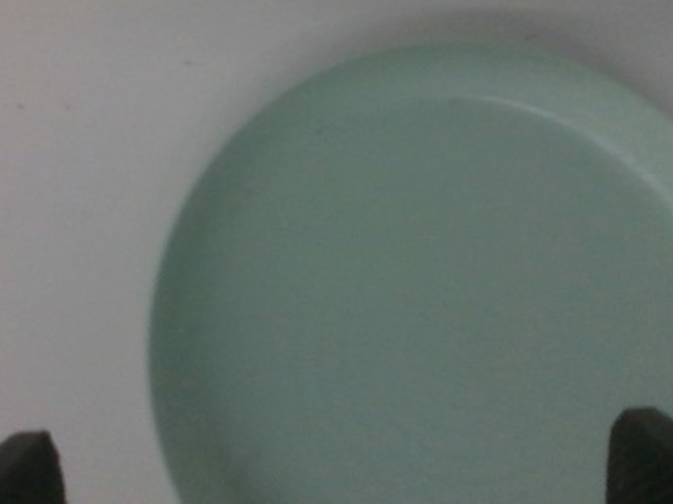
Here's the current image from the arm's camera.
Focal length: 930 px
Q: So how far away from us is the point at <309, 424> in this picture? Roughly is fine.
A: 0.26 meters.
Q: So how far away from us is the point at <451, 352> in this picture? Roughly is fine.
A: 0.27 meters.
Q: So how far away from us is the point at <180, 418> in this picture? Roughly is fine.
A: 0.25 meters.
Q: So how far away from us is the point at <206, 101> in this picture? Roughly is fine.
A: 0.28 meters.
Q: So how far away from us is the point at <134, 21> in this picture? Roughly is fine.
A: 0.29 meters.
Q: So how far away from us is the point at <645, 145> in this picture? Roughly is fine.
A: 0.28 meters.
